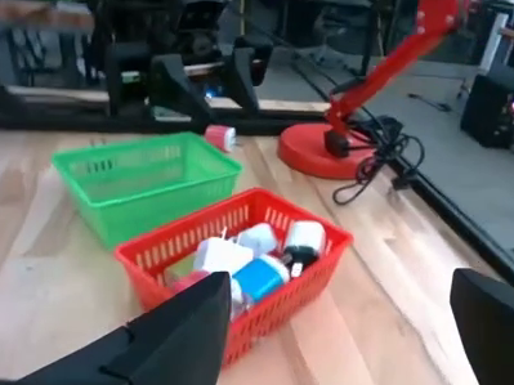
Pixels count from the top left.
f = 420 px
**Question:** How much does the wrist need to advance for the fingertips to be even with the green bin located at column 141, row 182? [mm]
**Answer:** 351

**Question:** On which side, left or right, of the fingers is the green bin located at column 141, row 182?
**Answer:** left

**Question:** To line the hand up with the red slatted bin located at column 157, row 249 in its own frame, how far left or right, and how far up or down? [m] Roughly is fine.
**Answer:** left 0.13 / down 0.08

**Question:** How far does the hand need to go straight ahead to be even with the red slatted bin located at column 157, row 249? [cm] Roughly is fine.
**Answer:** 20

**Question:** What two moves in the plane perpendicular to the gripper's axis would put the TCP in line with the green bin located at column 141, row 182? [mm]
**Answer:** left 202 / down 62

